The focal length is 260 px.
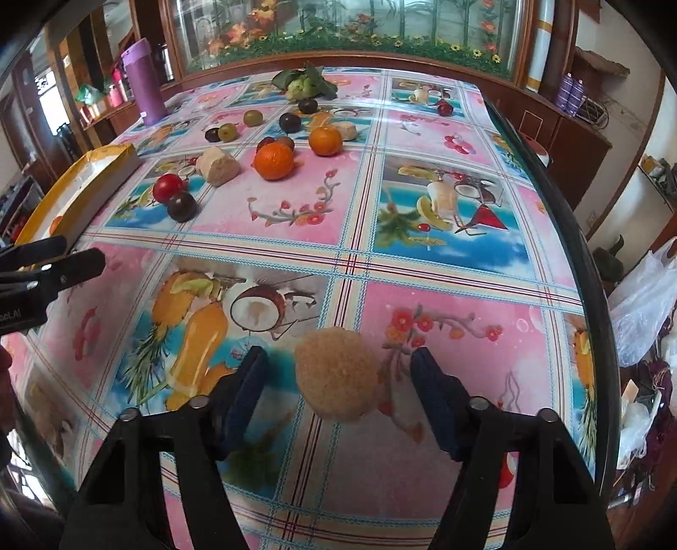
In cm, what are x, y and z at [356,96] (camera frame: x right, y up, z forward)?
(3.2, 30.2, 34.4)

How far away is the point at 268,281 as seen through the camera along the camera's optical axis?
153 mm

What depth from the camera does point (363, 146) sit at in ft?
0.787

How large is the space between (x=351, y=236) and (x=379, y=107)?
26.9 centimetres

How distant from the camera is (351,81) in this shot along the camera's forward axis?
37.0 cm

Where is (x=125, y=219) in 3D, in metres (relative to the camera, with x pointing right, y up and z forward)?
(-0.220, 0.066, 0.200)

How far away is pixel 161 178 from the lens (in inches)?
7.34

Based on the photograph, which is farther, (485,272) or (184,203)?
(184,203)

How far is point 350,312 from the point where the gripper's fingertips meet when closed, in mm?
24

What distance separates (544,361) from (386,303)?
0.358 feet

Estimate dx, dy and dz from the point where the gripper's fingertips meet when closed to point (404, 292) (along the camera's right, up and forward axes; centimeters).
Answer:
(3.8, 3.1, 1.7)

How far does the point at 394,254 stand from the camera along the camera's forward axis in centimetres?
16.2

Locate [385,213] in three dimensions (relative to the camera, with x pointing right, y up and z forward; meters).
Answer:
(0.036, 0.051, 0.183)

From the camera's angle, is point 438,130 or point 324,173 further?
point 438,130

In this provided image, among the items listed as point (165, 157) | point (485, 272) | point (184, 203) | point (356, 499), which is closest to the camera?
point (356, 499)

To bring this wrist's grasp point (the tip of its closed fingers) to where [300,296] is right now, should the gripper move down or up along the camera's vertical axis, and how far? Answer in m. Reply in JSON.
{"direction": "up", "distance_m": 0.029}

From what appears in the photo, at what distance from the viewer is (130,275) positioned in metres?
0.160

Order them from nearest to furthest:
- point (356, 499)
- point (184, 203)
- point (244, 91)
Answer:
1. point (356, 499)
2. point (184, 203)
3. point (244, 91)

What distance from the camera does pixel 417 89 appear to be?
34.8 centimetres

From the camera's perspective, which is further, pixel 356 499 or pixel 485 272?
pixel 485 272

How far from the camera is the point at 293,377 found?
12.1 centimetres

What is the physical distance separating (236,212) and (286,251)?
6.3 cm

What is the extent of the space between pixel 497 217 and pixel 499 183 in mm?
59

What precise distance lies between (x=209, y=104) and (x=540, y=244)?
0.590 meters

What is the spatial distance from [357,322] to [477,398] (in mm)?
77

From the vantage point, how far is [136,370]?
0.119 metres

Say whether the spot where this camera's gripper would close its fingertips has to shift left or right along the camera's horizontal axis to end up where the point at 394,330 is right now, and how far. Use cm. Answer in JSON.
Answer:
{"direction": "right", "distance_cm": 2.9}
